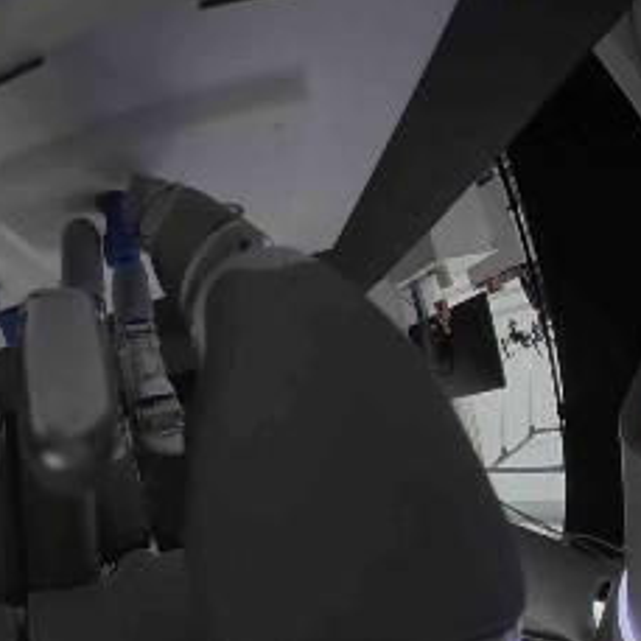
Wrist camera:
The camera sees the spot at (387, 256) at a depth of 365 millimetres.
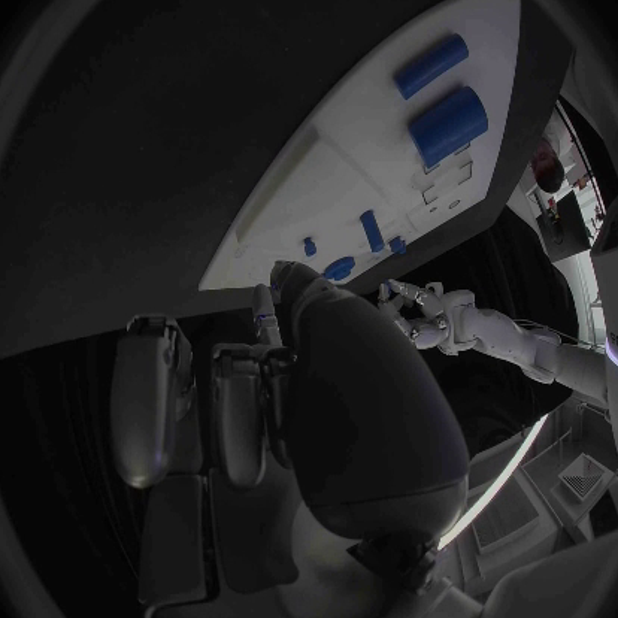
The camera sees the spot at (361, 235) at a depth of 271 millimetres.
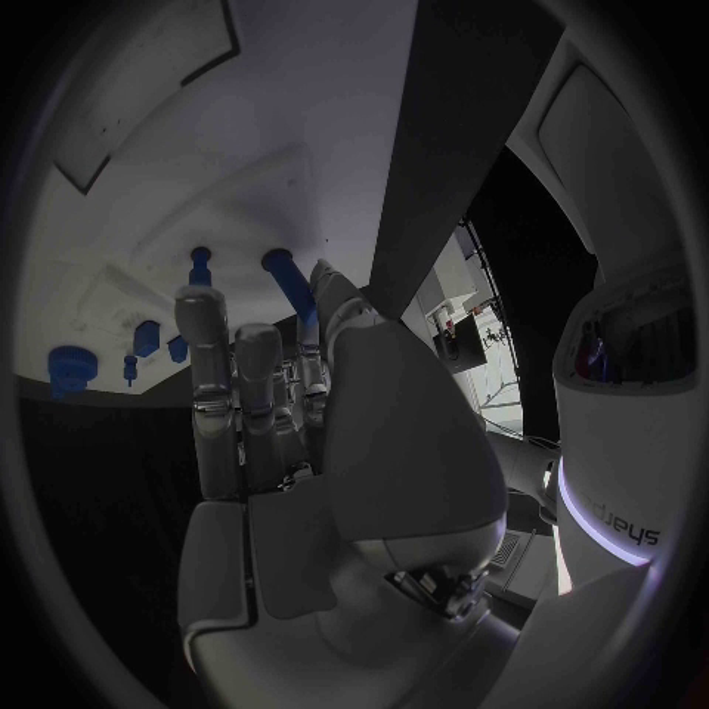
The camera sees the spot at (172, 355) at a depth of 139 millimetres.
